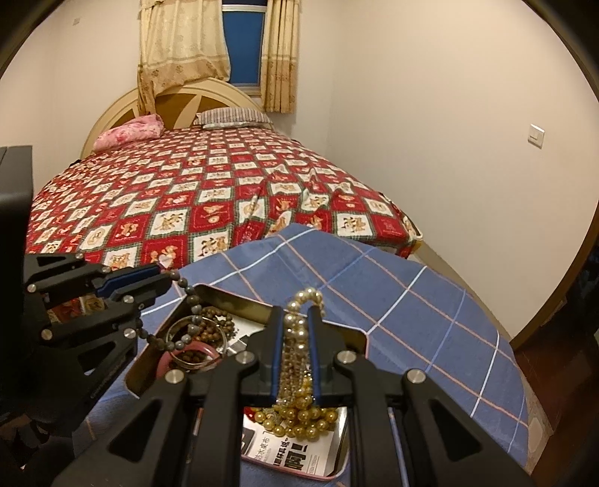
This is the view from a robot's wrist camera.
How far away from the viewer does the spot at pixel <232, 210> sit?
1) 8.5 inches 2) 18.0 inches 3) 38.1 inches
2)
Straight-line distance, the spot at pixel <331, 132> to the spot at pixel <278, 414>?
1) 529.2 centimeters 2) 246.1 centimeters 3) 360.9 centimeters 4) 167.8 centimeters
2)
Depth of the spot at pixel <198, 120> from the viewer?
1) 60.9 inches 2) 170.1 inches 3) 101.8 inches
1)
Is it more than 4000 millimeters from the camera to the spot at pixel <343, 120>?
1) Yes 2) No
2)
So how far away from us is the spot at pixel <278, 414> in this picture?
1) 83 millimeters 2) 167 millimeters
2)
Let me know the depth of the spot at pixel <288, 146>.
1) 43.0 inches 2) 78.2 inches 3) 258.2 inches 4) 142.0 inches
1)
